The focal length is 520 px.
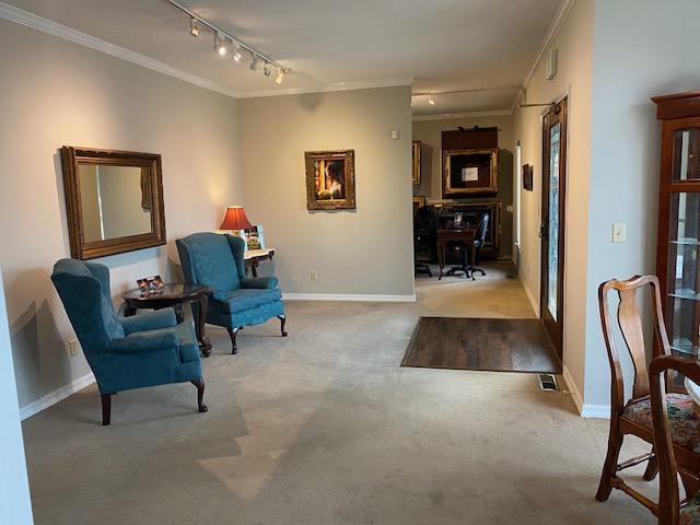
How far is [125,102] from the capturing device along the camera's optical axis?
4445 millimetres

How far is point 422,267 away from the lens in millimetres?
8641

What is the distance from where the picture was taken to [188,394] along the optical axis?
12.2ft

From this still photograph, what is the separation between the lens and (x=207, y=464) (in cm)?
274

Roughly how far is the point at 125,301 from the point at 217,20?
227cm

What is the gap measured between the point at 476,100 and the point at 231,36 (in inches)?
186

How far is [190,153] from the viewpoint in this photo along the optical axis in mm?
5457

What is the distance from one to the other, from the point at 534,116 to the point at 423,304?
8.17 feet

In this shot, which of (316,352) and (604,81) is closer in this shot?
(604,81)

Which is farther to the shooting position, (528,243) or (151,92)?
(528,243)

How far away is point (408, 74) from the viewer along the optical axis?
5.79m

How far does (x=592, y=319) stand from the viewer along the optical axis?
9.95 ft

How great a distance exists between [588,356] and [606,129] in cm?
131

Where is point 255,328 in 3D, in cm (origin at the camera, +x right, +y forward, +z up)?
(-99, 542, -69)

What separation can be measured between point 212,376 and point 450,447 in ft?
6.69

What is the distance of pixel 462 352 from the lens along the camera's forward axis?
4387mm

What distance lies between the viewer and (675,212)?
9.06 feet

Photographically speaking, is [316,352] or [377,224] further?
[377,224]

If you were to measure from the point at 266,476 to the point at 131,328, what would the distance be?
5.33ft

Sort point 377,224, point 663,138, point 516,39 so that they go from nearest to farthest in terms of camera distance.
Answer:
point 663,138, point 516,39, point 377,224

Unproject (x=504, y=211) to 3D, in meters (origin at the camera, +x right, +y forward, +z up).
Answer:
(2.84, 9.52, 0.93)

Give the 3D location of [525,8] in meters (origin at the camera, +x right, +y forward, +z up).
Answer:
(1.26, 3.70, 1.82)

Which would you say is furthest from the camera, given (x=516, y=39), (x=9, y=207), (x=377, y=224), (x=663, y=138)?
(x=377, y=224)
